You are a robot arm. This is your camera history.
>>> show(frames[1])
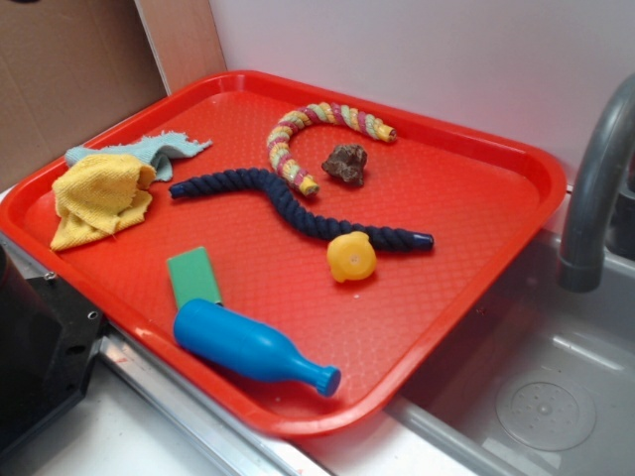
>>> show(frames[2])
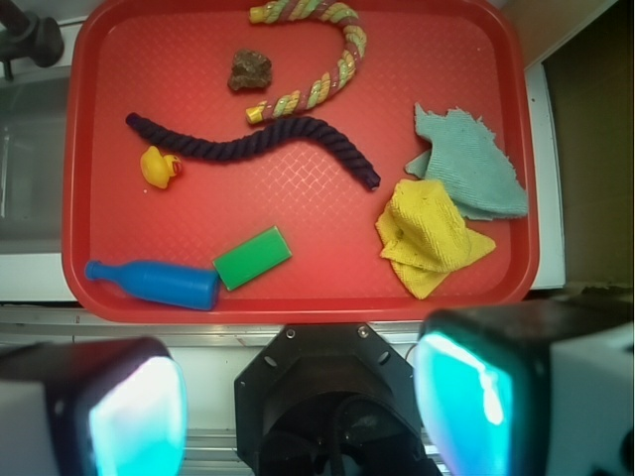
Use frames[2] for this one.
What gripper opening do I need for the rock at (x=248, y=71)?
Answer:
It's about 3.6 centimetres across.
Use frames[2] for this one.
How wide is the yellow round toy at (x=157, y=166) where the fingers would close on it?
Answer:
I'd put it at 3.0 centimetres.
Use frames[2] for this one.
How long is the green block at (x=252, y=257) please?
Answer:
6.2 centimetres, roughly.
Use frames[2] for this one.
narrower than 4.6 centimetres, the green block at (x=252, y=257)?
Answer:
Yes
